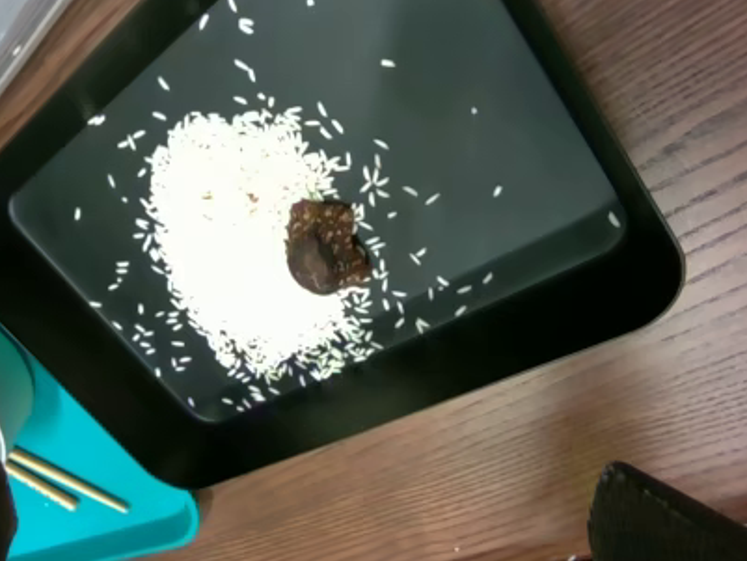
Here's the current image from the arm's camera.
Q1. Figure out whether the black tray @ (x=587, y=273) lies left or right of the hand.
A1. Right.

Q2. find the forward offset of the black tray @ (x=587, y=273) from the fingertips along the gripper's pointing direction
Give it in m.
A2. 0.149 metres.

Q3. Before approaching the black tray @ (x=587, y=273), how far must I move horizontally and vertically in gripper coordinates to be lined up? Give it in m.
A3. Right: 0.115 metres, down: 0.030 metres.

